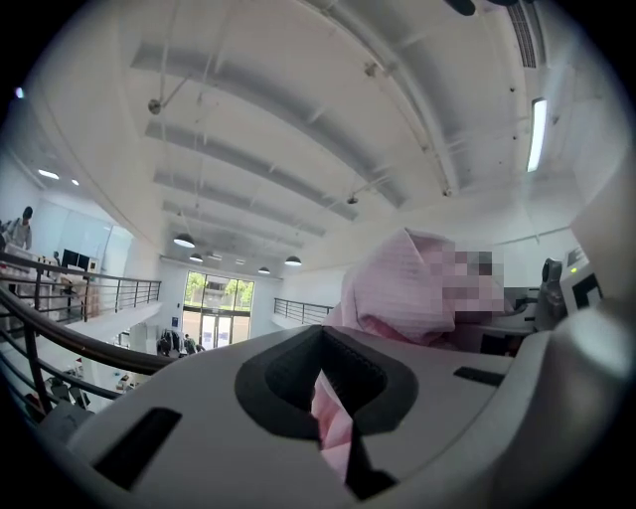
Q: How far is the spot at (417, 126) from where the picture was taken? Reply in plain English.
A: Maybe 4.8 ft.
Q: From where the camera stands, is the spot at (244, 289) or the spot at (209, 132) closer? Reply in plain English.
A: The spot at (209, 132), it seems.
Q: Can you tell if the spot at (441, 160) is more than 11 ft away from the camera? Yes or no?
A: No.
